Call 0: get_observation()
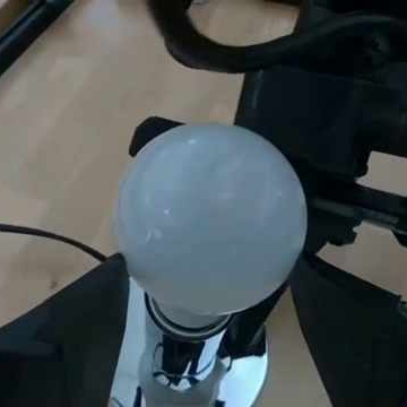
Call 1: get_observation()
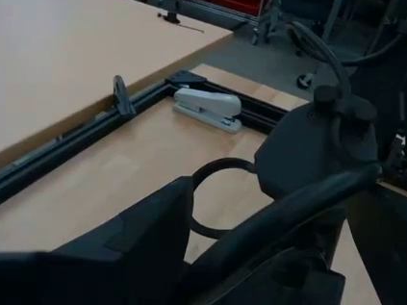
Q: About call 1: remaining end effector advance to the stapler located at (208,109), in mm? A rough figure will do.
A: 394
